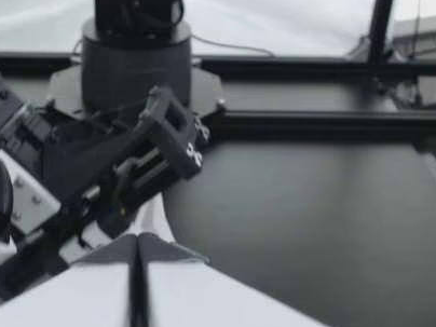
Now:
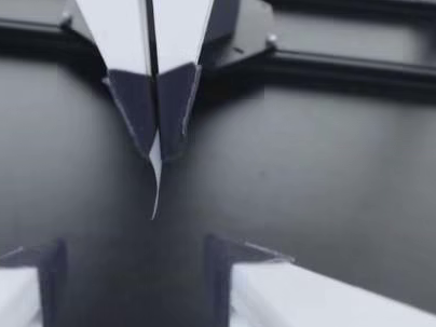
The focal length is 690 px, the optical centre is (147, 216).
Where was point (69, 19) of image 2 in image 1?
[52, 102]
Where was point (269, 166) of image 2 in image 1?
[228, 202]
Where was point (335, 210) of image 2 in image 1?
[285, 230]
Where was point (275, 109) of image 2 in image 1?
[231, 158]
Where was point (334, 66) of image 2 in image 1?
[276, 119]
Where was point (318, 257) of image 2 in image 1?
[274, 265]
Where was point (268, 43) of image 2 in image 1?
[218, 106]
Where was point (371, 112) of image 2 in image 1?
[311, 153]
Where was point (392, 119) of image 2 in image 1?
[329, 156]
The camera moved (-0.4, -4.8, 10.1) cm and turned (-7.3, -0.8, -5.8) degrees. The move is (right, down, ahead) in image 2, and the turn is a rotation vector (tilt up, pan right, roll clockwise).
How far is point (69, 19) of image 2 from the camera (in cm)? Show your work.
Match in image 1: (52, 102)
Lens distortion: small
Without the rotation = (52, 102) rotated by (7.3, 0.8, 5.8) degrees = (76, 1)
Disparity in y = 1 - 19 = -18 px
Pixels from centre = 1 - 216 = -215 px
Depth = (focal length * move down - pixels from centre * move ahead) / disparity = (690 * (-4.8) - (-215) * 10.1) / (-18) = (-3312 - (-2171.5)) / (-18) = -1140.5 / (-18) = 63.4 cm
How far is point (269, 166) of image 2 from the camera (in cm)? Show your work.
Match in image 1: (228, 202)
Lens distortion: small
Without the rotation = (228, 202) rotated by (7.3, 0.8, 5.8) degrees = (244, 122)
Disparity in y = 122 - 166 = -44 px
Pixels from centre = 122 - 216 = -94 px
Depth = (focal length * move down - pixels from centre * move ahead) / disparity = (690 * (-4.8) - (-94) * 10.1) / (-44) = (-3312 - (-949.4)) / (-44) = -2362.6 / (-44) = 53.7 cm
